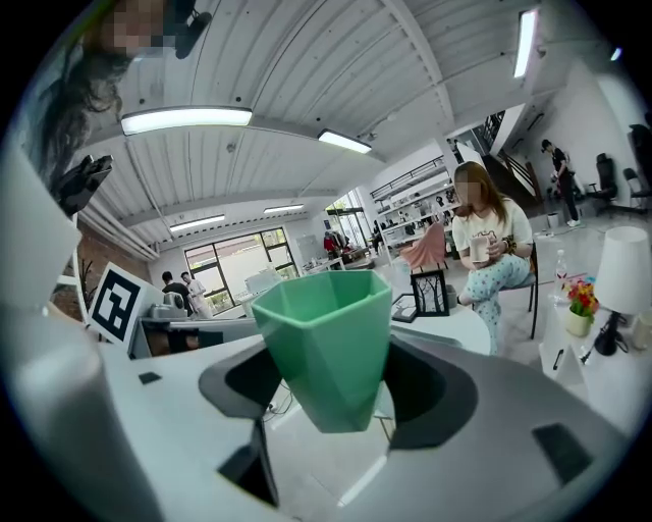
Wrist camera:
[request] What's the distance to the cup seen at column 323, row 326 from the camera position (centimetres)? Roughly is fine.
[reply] 5 cm from the camera.
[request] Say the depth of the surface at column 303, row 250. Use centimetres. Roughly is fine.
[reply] I'd estimate 485 cm.
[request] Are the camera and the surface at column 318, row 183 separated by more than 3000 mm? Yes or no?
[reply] Yes
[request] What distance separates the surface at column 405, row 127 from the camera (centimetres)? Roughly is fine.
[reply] Roughly 232 cm.
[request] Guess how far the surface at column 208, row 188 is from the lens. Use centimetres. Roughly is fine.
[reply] Estimated at 220 cm.
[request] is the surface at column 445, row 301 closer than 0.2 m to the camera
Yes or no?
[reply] No
